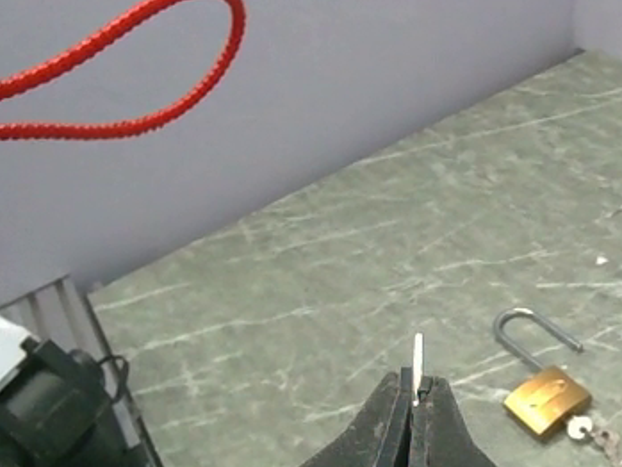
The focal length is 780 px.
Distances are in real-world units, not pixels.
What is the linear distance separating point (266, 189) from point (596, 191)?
1.272ft

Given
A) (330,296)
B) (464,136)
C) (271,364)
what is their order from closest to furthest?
(271,364) → (330,296) → (464,136)

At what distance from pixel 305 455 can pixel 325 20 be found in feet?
1.588

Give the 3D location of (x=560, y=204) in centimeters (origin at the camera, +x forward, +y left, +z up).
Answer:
(78.6, -26.2, 3.2)

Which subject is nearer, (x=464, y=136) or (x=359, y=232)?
(x=359, y=232)

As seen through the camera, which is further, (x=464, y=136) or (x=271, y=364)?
(x=464, y=136)

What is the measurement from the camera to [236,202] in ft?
3.095

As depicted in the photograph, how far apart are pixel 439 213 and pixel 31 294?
0.450 m

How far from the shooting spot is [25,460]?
1.845 ft

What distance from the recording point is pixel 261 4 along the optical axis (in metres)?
0.842

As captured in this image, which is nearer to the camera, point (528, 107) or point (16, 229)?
point (16, 229)

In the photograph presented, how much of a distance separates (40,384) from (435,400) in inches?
19.49

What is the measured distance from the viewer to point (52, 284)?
0.898 metres

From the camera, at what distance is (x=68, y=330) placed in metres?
0.830

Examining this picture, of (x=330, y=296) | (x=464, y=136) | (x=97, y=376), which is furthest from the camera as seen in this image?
(x=464, y=136)

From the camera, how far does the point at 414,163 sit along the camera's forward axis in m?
0.911

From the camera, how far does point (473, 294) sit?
718mm

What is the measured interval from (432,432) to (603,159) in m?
0.788

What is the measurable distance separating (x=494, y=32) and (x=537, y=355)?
498 millimetres

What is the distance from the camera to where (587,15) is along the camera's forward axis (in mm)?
997

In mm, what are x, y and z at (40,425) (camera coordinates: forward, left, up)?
(557, 182, -132)

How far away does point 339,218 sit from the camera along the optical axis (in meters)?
0.865

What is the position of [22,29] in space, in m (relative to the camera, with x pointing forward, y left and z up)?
(0.762, 0.253, 0.181)
